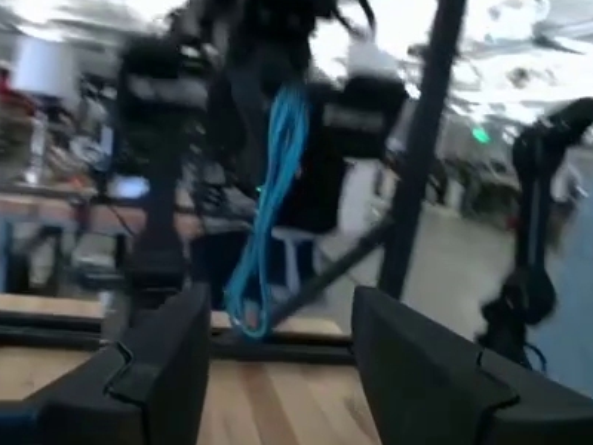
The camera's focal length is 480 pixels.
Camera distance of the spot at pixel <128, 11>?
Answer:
4.42 metres from the camera.
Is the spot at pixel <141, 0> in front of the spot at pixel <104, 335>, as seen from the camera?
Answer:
No
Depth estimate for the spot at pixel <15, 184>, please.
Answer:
Around 1.95 metres.
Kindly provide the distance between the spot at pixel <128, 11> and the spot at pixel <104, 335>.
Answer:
I get 4.52 metres.
